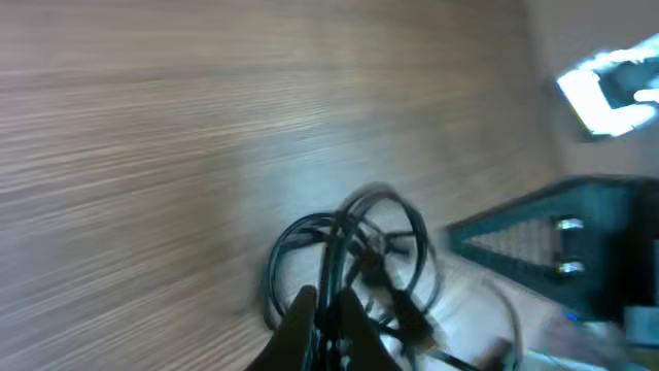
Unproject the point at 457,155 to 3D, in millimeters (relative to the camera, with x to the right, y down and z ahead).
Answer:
(170, -42, 445)

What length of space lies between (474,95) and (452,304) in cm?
29.8

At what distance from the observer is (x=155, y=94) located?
22.4cm

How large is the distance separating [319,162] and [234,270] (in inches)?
4.67

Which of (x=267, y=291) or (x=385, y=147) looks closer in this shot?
(x=267, y=291)

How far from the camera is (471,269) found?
0.44 metres

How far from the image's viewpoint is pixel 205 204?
23.6 cm

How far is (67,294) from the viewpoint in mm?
184

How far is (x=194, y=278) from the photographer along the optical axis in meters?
0.23

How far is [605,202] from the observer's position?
150 millimetres

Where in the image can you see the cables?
(350,247)

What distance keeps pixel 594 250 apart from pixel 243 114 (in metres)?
0.23

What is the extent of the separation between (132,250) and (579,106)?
0.27 metres

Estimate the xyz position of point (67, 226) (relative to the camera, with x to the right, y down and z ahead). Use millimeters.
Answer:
(-149, 23, 188)

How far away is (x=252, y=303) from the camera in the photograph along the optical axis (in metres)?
0.25

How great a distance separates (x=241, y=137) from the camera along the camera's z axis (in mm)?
259

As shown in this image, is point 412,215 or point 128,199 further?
point 412,215
